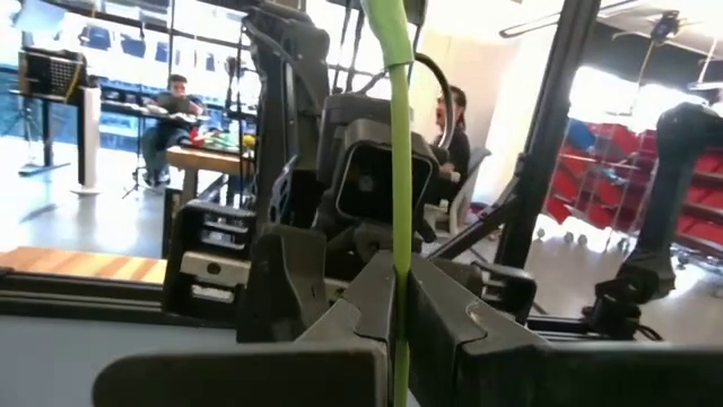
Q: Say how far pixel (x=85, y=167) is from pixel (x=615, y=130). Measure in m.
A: Roughly 5.4 m in a straight line.
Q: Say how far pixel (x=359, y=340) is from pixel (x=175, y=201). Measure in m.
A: Roughly 2.6 m in a straight line.
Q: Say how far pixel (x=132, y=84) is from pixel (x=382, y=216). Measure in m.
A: Roughly 4.4 m in a straight line.
